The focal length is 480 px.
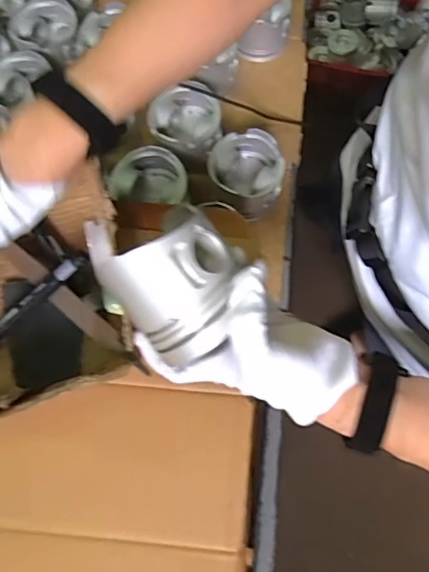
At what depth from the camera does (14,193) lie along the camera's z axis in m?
0.327

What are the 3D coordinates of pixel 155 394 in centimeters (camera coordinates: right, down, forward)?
(-5.2, 8.9, 48.7)

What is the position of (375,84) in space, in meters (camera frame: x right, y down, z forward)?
(0.422, -0.532, 1.152)

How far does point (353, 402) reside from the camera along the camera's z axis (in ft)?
1.186

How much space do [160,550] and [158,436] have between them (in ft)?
0.281

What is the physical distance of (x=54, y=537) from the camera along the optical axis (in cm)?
48.1

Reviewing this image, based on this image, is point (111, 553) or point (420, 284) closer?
point (420, 284)

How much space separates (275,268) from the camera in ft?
2.105

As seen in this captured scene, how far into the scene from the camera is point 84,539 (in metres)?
0.481

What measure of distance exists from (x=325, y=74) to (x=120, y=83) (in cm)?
105.1

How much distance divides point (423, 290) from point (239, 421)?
214mm

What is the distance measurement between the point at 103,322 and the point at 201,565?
0.216m

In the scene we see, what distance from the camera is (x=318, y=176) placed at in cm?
111.0

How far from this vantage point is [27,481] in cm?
48.2

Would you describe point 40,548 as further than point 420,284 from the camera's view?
Yes

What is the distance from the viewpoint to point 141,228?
0.534 metres

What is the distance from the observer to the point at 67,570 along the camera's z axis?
18.77 inches

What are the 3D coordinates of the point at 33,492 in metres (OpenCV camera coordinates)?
(-0.152, 0.164, 0.482)

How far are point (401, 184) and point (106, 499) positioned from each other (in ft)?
1.211

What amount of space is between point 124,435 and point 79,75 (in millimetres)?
320
